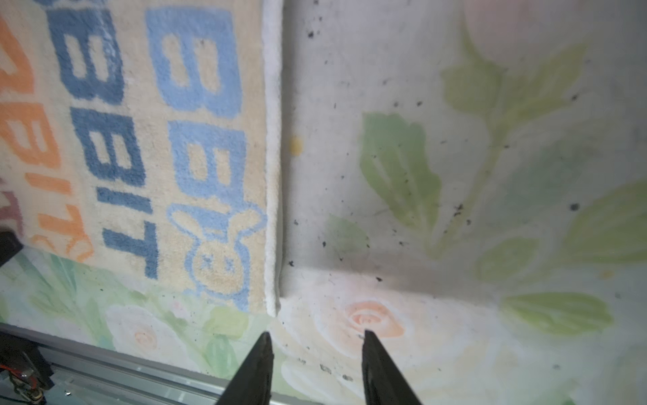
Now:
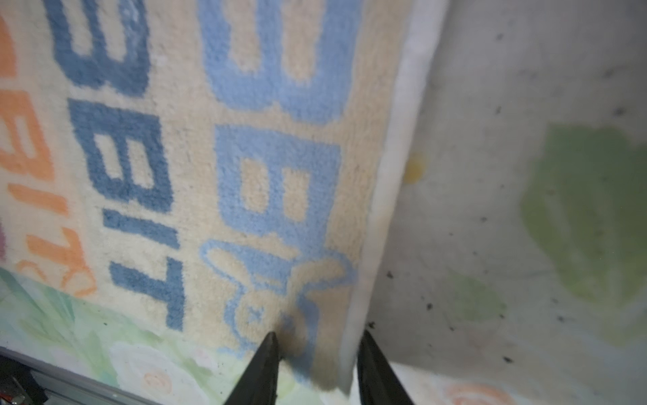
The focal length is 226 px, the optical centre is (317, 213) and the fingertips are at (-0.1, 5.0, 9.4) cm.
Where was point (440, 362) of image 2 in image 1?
[339, 288]
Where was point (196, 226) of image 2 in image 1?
[162, 194]
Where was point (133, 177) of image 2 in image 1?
[117, 161]
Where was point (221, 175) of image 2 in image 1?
[175, 155]
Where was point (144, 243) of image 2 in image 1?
[127, 211]
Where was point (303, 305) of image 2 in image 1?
[239, 249]
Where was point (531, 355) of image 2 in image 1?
[391, 273]
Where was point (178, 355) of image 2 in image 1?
[160, 310]
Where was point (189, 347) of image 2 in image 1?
[168, 302]
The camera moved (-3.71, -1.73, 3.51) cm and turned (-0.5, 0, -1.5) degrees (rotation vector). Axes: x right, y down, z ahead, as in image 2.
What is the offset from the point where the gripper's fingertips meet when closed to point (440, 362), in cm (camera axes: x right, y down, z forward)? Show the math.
In image 1: (339, 288)
Lens distortion: small
With the camera's turn undone = (339, 288) rotated by (0.5, 0, 1.5) degrees = (337, 286)
Parallax in x = 337 - 440 = -103 px
Pixels from centre = 337 - 317 = 20 px
Depth = (focal length · move right - pixels from centre · move ahead) / parallax = (226 · (-3.71) - 20 · 3.51) / (-103) = (-838.46 - 70.2) / (-103) = -908.66 / (-103) = 8.8 cm
Right of the camera ≈ 4.8 cm
Down from the camera ≈ 5.4 cm
Offset = (right, down, depth) - fingertips = (4.8, 5.4, 8.8) - (-0.1, 5.0, 9.4) = (4.9, 0.4, -0.6) cm
Between the fingers? maybe
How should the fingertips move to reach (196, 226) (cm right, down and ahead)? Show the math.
In image 1: (162, 194)
Lens distortion: small
With the camera's turn undone = (162, 194) rotated by (0.5, 0, 1.5) degrees = (162, 188)
Parallax in y = 188 - 226 = -38 px
Pixels from centre = 188 - 213 = -25 px
Depth = (focal length · move down - pixels from centre · move ahead) / parallax = (226 · (-1.73) - (-25) · 3.51) / (-38) = (-390.98 - (-87.75)) / (-38) = -303.23 / (-38) = 8.0 cm
Right of the camera = (x - centre x) · depth / focal length = (196 - 317) · 8.0 / 226 = -4.3 cm
Down from the camera = (y - centre y) · depth / focal length = (226 - 213) · 8.0 / 226 = 0.5 cm
Offset = (right, down, depth) - fingertips = (-4.3, 0.5, 8.0) - (-0.1, 5.0, 9.4) = (-4.2, -4.5, -1.4) cm
Between the fingers? no
